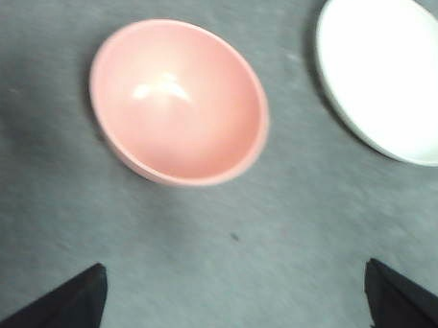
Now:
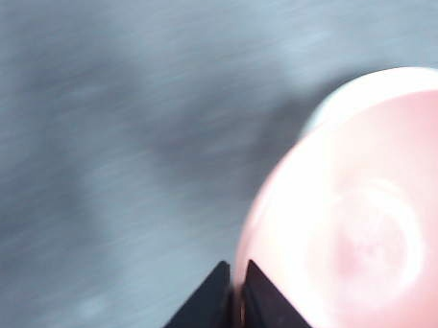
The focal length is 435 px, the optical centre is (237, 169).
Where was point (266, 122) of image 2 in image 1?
[293, 5]
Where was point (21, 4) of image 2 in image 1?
out of view
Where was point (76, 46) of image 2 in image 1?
out of view
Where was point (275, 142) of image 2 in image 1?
[298, 19]
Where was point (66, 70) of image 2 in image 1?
out of view
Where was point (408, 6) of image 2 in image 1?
out of view
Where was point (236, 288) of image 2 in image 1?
on the gripper
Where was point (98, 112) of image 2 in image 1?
out of view
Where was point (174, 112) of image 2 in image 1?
out of view
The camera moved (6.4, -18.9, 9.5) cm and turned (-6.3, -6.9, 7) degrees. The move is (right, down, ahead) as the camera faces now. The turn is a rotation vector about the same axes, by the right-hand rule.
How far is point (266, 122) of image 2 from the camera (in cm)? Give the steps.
In image 1: (293, 5)
Lens distortion: small
With the camera's turn undone = (293, 5) rotated by (6.3, 6.9, -7) degrees = (326, -66)
Parallax in y = -66 − 122 = -188 px
Pixels from centre = -66 − 169 = -235 px
Depth = (focal length × move down − pixels from centre × move ahead) ÷ parallax = (435 × (-18.9) − (-235) × 9.5) ÷ (-188) = (-8221.5 − (-2232.5)) ÷ (-188) = -5989 ÷ (-188) = 31.9 cm
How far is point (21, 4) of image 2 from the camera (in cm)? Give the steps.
In image 1: out of view, so can't triangulate
Depth ≈ 29.4 cm
